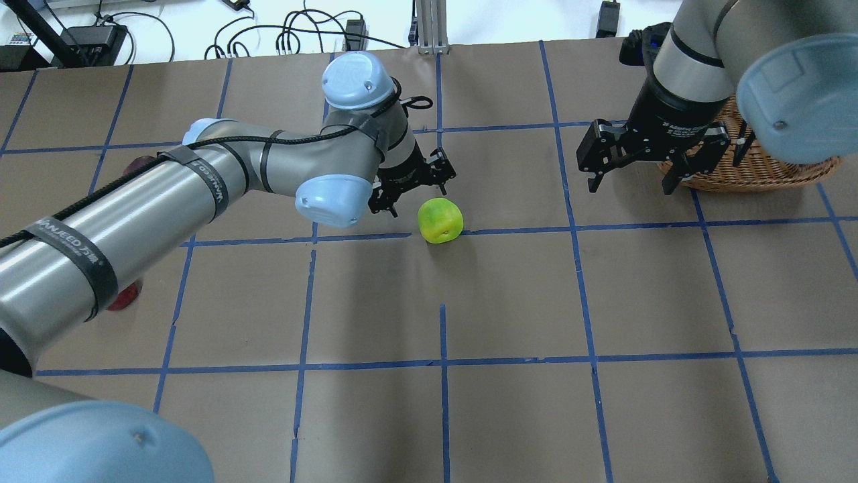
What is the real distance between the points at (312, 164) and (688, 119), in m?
0.375
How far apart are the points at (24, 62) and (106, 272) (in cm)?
121.7
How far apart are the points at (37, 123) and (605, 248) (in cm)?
124.7
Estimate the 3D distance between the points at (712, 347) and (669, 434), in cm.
16.4
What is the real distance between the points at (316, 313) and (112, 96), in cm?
74.7
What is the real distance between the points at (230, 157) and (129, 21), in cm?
113.6
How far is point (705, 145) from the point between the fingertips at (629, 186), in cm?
9.9
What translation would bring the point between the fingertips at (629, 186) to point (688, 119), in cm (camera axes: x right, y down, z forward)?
-1.0, -4.5, -15.3
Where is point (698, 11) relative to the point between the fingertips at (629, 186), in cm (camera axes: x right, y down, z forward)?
-3.9, -11.1, -22.0
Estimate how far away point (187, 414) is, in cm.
77.3
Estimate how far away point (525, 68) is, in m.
1.038
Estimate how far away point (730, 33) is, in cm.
31.9
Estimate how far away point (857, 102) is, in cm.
25.8
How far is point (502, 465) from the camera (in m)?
0.715
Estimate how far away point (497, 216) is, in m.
0.894
